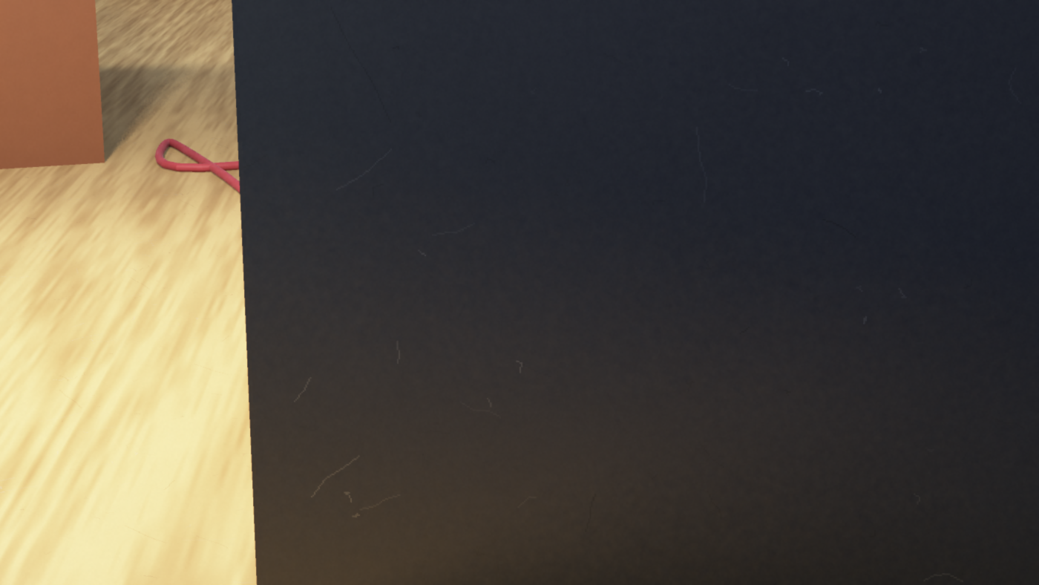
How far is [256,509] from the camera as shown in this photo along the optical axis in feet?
1.552

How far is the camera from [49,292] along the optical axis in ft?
2.576

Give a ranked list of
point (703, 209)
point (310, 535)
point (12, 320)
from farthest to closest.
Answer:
1. point (12, 320)
2. point (310, 535)
3. point (703, 209)

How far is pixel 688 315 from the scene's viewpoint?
43.7 centimetres

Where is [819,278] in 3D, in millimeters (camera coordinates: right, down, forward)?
(63, -3, 430)

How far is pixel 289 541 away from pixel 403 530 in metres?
0.027

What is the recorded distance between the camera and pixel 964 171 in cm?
42.0

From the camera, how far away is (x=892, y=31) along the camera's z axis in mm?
415

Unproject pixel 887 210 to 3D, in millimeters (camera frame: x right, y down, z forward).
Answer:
(77, -17, 424)

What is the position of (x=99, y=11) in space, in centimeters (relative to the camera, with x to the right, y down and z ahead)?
(-35.7, -23.9, 173.9)

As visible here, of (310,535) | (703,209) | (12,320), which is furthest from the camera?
(12,320)

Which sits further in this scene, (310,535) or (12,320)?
(12,320)

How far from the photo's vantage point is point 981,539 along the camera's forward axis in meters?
0.438

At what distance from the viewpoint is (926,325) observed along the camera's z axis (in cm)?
42.9

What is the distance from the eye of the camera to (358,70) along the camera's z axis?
1.429 feet

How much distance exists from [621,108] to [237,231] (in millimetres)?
482

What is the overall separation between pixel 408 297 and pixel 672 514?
7.5 cm

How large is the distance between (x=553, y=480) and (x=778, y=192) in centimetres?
8.1

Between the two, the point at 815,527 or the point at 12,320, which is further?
the point at 12,320

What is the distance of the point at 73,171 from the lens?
1028 millimetres

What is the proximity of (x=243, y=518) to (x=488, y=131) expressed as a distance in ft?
0.524

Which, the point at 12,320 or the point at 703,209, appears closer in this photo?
the point at 703,209

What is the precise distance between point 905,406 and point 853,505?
0.082 ft
